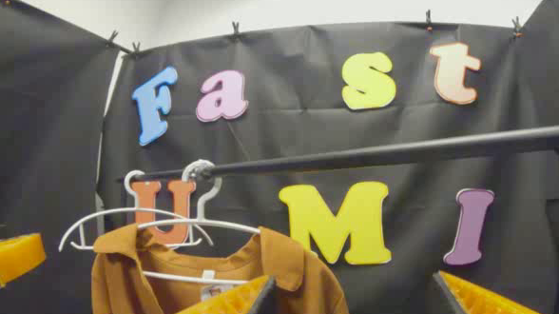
**Question:** Tell me how far into the scene point 224,263 sits, measured from the camera. Give it in cm. A rough figure will do. Reply in plain English.
**Answer:** Point 224,263 sits about 44 centimetres away.

**Question:** Is point 401,146 nearer the camera than point 165,64, or is it the reverse? Reply in plain English.
**Answer:** Pretty sure it's point 401,146.

**Question:** how far away is point 224,263 from point 401,146
Give it in cm. A rough figure will do. Reply in plain English.
**Answer:** I'd say 34 centimetres.

**Question:** Point 165,64 is how far from point 202,264? Give it in cm. A rough figure will do. Reply in plain English.
**Answer:** Approximately 115 centimetres.

**Question:** Can you tell me whether point 202,264 or point 405,138 is closer to the camera? Reply in plain English.
**Answer:** point 202,264

**Question:** Based on this photo, what's the distance between point 397,198 and point 405,138? Give it in cm. A rough figure will do. Reply in plain English.
**Answer:** Straight line: 23 centimetres.

**Question:** For this image, determine the depth of point 467,103. Give it in cm. A rough figure will do. Reply in plain English.
**Answer:** 93 centimetres.

